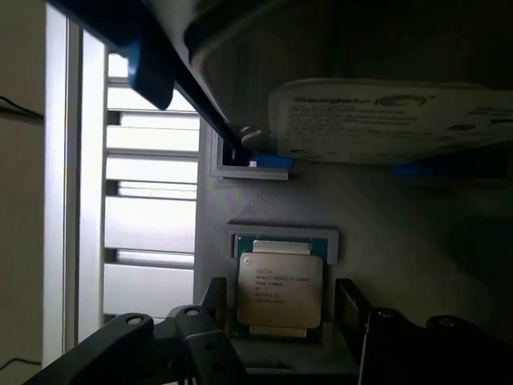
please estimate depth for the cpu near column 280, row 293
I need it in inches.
around 6.0 in
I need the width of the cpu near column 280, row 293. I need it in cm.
around 4.2 cm
